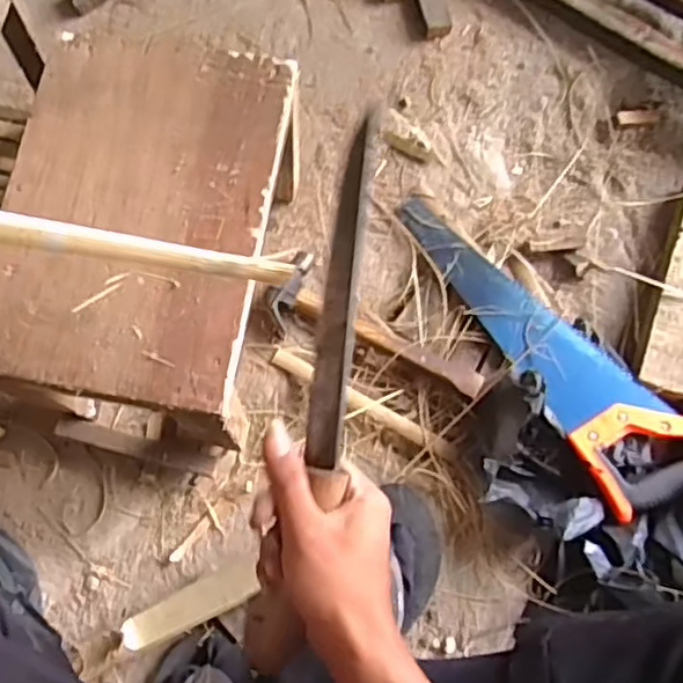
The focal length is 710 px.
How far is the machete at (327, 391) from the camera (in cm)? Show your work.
Endpoints: (377, 125), (244, 651)
Physical size ≈ 34.5 cm
Size in the image = √((377 - 244)² + (651 - 125)²) = 543 px
Distance = focal length × physical size / size in the image = 710 × 34.5 / 543 = 45.1 cm
